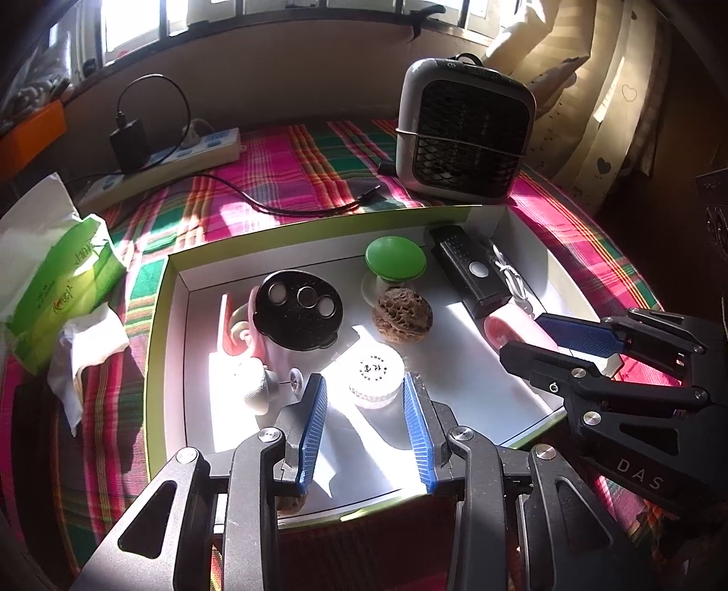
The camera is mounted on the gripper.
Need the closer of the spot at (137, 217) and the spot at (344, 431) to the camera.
The spot at (344, 431)
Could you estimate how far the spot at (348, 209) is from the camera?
22.3 centimetres
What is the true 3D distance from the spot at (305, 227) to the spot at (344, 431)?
11.3 centimetres
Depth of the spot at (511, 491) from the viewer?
6.1 centimetres
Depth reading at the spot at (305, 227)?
15.6 centimetres
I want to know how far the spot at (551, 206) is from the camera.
28.0 centimetres
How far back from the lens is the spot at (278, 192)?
23.7 centimetres
